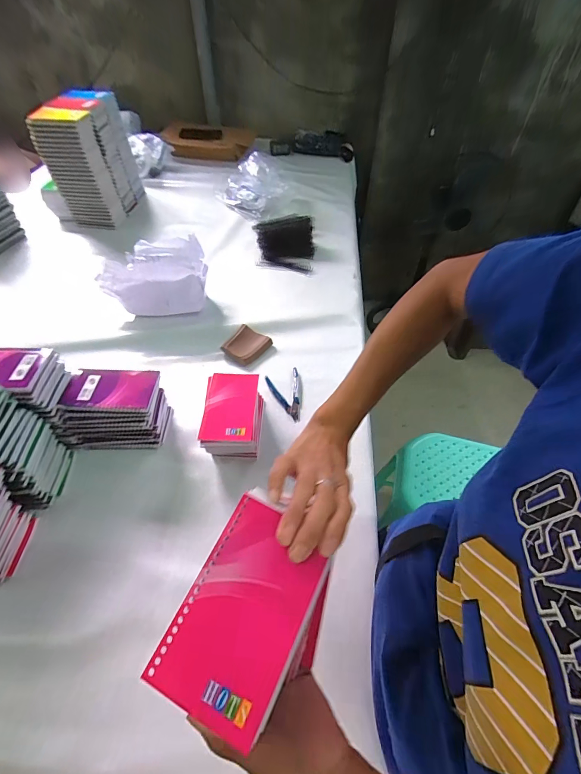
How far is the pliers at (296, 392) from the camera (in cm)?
70.4
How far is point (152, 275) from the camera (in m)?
0.780
